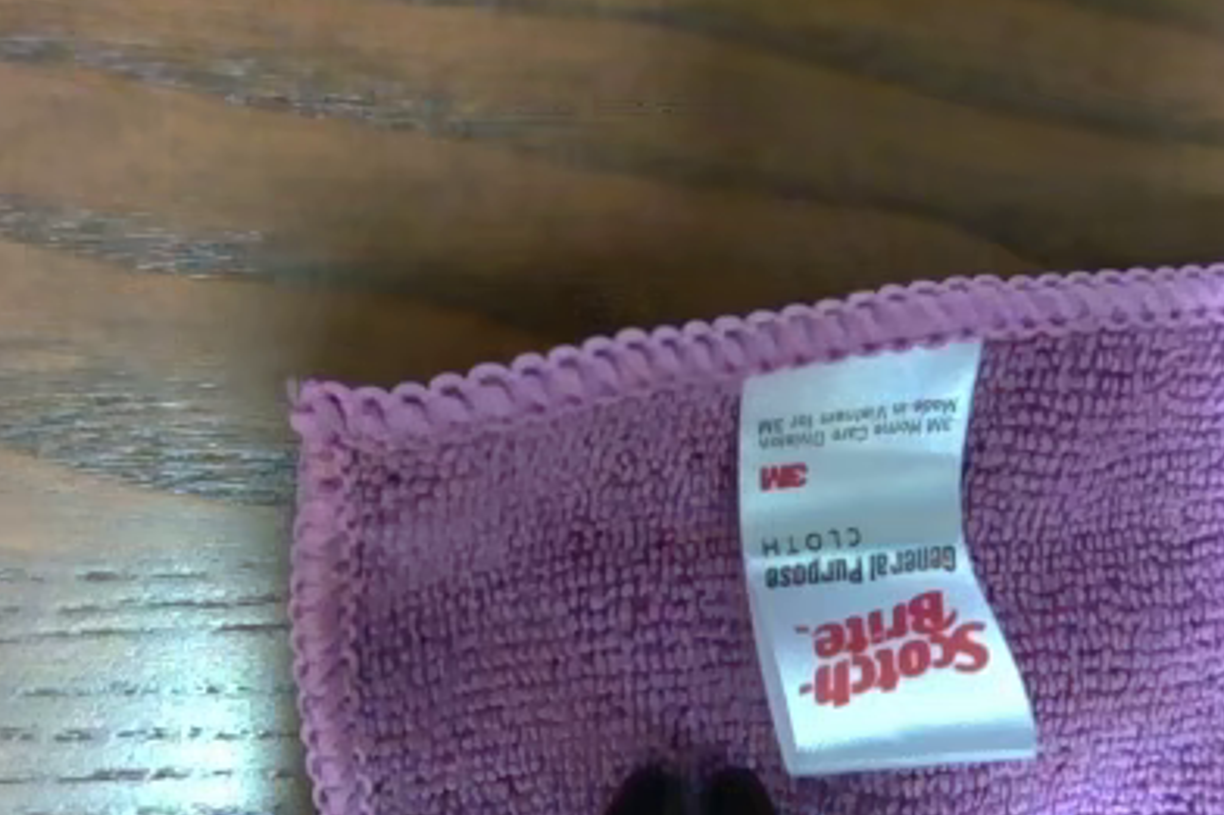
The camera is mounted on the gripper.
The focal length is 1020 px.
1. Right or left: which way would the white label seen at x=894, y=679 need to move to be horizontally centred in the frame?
Left
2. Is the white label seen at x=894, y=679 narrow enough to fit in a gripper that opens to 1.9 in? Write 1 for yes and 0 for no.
1
